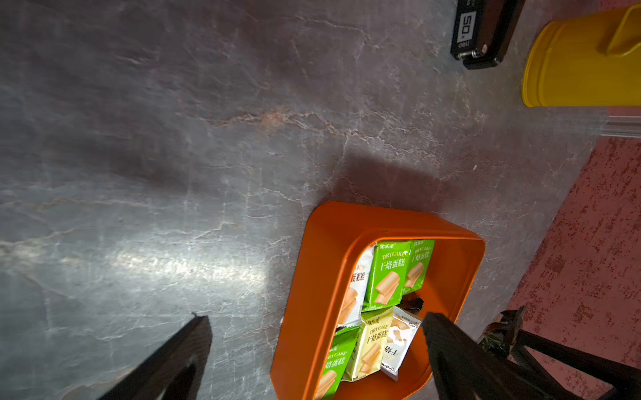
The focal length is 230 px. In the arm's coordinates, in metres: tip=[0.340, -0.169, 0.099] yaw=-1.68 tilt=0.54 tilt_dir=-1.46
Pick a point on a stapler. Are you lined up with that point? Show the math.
Stapler: pixel (486, 20)
Spot straight below the gripper: (258, 234)
Gap right in the picture ≈ 0.190 m
Gap up in the picture ≈ 0.144 m
Picture right, in the arm's axes = (cos(yaw), sin(yaw)) = (cos(-1.68), sin(-1.68)) = (-0.109, -0.994)
Picture up, in the arm's axes = (-sin(yaw), cos(yaw)) = (0.994, -0.109)
Move = gap right · picture right + gap up · picture up = 0.190 · (-0.109, -0.994) + 0.144 · (0.994, -0.109) = (0.122, -0.205) m
Goal = tip + move = (0.340, -0.169) + (0.122, -0.205) = (0.462, -0.374) m
Distance to move = √(0.122² + (-0.205)²) = 0.239 m
Lined up (within 0.02 m)? 0.239 ≥ 0.02, so no
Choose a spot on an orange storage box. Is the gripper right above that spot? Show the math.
Orange storage box: pixel (346, 227)
Spot straight below the gripper: (258, 234)
Gap right in the picture ≈ 0.052 m
Gap up in the picture ≈ 0.008 m
Picture right, in the arm's axes = (cos(yaw), sin(yaw)) = (cos(-1.68), sin(-1.68)) = (-0.109, -0.994)
Picture up, in the arm's axes = (-sin(yaw), cos(yaw)) = (0.994, -0.109)
Move = gap right · picture right + gap up · picture up = 0.052 · (-0.109, -0.994) + 0.008 · (0.994, -0.109) = (0.002, -0.053) m
Goal = tip + move = (0.340, -0.169) + (0.002, -0.053) = (0.342, -0.222) m
Distance to move = √(0.002² + (-0.053)²) = 0.053 m
Lined up (within 0.02 m)? 0.053 ≥ 0.02, so no
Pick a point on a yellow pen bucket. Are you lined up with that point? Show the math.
Yellow pen bucket: pixel (584, 60)
Spot straight below the gripper: (258, 234)
Gap right in the picture ≈ 0.333 m
Gap up in the picture ≈ 0.124 m
Picture right, in the arm's axes = (cos(yaw), sin(yaw)) = (cos(-1.68), sin(-1.68)) = (-0.109, -0.994)
Picture up, in the arm's axes = (-sin(yaw), cos(yaw)) = (0.994, -0.109)
Move = gap right · picture right + gap up · picture up = 0.333 · (-0.109, -0.994) + 0.124 · (0.994, -0.109) = (0.087, -0.345) m
Goal = tip + move = (0.340, -0.169) + (0.087, -0.345) = (0.427, -0.514) m
Distance to move = √(0.087² + (-0.345)²) = 0.356 m
Lined up (within 0.02 m)? 0.356 ≥ 0.02, so no
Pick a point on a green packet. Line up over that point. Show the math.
Green packet: pixel (344, 342)
Spot straight below the gripper: (258, 234)
Gap right in the picture ≈ 0.060 m
Gap up in the picture ≈ -0.107 m
Picture right, in the arm's axes = (cos(yaw), sin(yaw)) = (cos(-1.68), sin(-1.68)) = (-0.109, -0.994)
Picture up, in the arm's axes = (-sin(yaw), cos(yaw)) = (0.994, -0.109)
Move = gap right · picture right + gap up · picture up = 0.060 · (-0.109, -0.994) + (-0.107) · (0.994, -0.109) = (-0.113, -0.048) m
Goal = tip + move = (0.340, -0.169) + (-0.113, -0.048) = (0.227, -0.217) m
Distance to move = √((-0.113)² + (-0.048)²) = 0.123 m
Lined up to begin with (within 0.02 m)? 0.123 ≥ 0.02, so no
